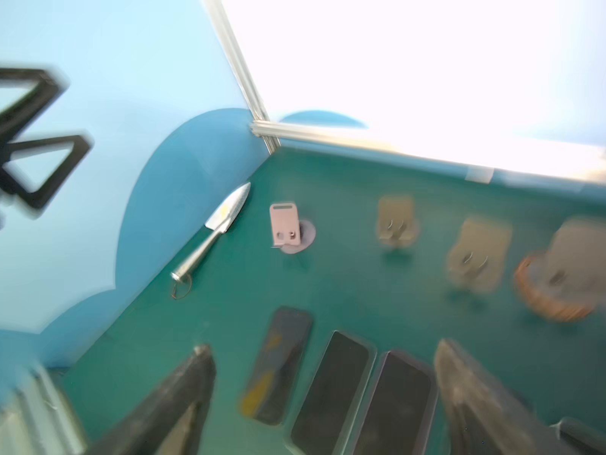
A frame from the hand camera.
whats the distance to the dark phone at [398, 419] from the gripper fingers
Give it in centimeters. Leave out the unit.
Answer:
31.0
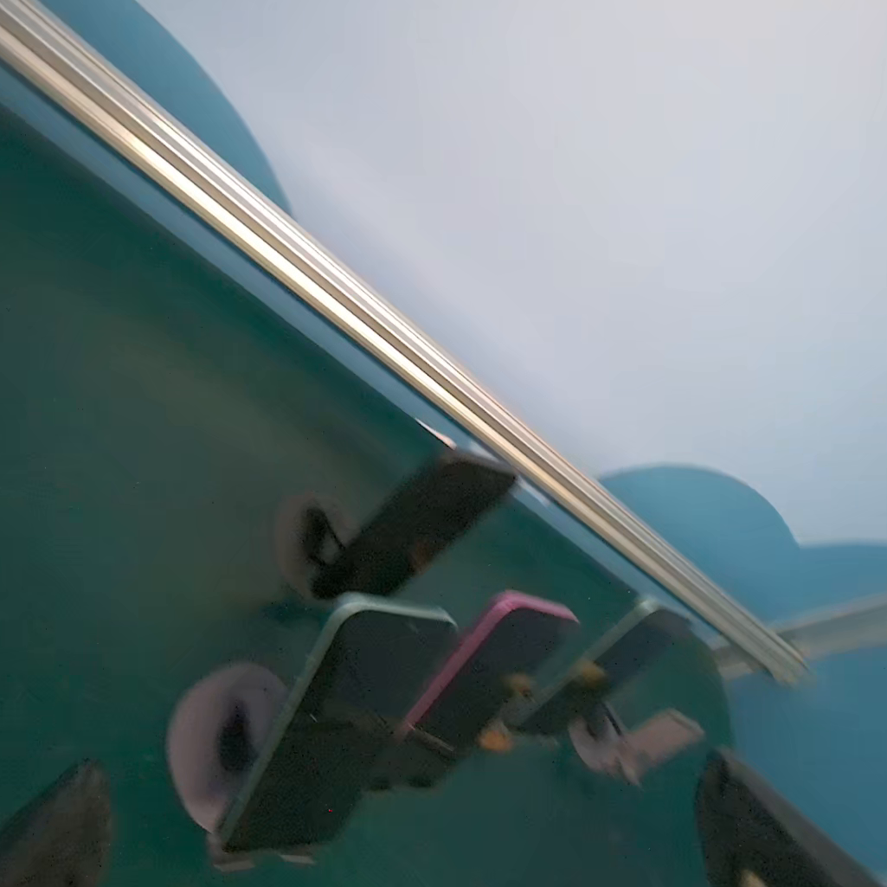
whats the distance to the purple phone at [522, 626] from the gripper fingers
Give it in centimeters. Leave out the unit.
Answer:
22.7
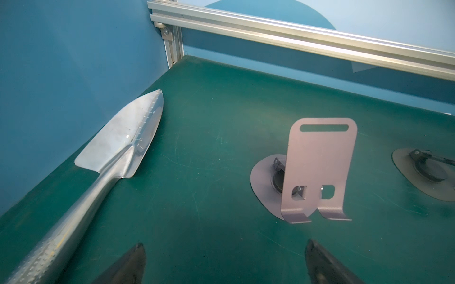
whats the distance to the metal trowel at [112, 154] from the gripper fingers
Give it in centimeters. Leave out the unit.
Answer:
16.7
